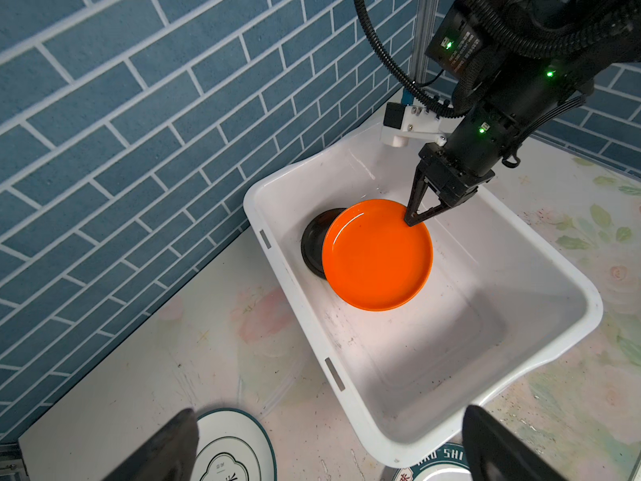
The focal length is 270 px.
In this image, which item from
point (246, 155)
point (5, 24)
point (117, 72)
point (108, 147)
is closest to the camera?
point (5, 24)

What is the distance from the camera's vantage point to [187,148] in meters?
0.446

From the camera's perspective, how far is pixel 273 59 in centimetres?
47.6

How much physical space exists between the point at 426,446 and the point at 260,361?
0.982ft

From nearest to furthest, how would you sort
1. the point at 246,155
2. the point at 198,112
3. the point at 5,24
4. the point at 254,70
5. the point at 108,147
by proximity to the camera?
the point at 5,24, the point at 108,147, the point at 198,112, the point at 254,70, the point at 246,155

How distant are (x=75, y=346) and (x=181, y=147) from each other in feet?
1.230

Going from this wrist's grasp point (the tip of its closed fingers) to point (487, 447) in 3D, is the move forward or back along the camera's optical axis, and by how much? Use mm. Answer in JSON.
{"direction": "back", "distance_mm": 19}

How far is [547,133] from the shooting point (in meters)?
0.651

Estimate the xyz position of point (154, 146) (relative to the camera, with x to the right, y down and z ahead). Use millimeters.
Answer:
(-240, -125, 412)

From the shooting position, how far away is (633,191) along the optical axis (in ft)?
1.677

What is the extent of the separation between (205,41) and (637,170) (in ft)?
2.803

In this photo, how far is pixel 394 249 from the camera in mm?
381

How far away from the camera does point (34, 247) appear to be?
0.366m

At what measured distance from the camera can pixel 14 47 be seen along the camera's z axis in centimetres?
28.4

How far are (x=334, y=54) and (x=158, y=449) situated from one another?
63.4 centimetres

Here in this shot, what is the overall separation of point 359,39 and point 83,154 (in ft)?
1.735

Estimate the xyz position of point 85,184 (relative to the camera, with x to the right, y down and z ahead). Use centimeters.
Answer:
(-31.0, -6.8, 37.4)

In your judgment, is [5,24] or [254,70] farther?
[254,70]

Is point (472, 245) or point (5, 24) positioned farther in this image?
point (472, 245)

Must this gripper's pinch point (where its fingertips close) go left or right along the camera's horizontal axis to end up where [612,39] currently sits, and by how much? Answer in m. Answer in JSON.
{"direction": "right", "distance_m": 0.182}

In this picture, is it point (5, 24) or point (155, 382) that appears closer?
point (5, 24)

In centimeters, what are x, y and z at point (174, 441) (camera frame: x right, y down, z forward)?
(-4.2, 5.4, 7.5)

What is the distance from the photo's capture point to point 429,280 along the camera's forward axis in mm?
481

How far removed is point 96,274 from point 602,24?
62.0 centimetres

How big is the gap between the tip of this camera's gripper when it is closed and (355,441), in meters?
0.369

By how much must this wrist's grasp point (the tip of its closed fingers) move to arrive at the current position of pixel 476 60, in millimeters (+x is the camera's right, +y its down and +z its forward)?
(127, -195, 141)

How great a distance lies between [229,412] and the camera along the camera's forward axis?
42.8cm
